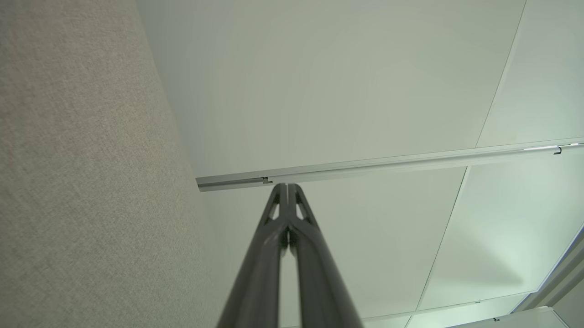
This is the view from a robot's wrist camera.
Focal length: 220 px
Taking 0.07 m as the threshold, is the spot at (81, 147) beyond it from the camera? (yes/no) yes
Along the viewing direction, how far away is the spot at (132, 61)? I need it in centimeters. 24.4 cm
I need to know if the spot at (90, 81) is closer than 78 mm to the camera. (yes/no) no
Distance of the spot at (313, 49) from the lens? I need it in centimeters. 49.1 cm
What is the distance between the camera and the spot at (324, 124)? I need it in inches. 22.6 in
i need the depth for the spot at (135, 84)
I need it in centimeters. 24.7 cm
